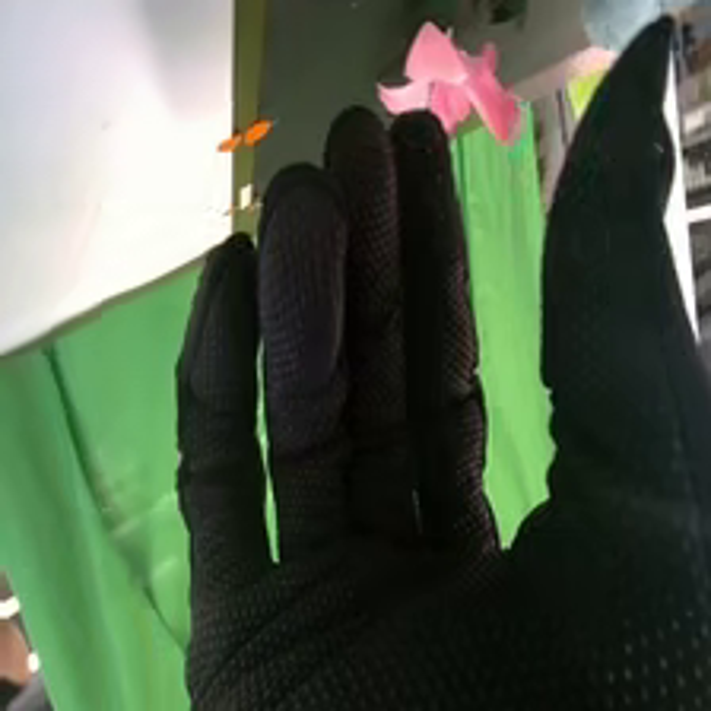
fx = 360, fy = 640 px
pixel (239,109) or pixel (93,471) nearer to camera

pixel (239,109)

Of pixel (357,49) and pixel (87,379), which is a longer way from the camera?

pixel (87,379)

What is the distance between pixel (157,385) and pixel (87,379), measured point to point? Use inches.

7.5

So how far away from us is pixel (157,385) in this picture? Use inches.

45.1

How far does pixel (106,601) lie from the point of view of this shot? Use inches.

43.2

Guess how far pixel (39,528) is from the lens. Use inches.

40.6

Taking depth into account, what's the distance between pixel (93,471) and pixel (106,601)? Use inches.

9.1

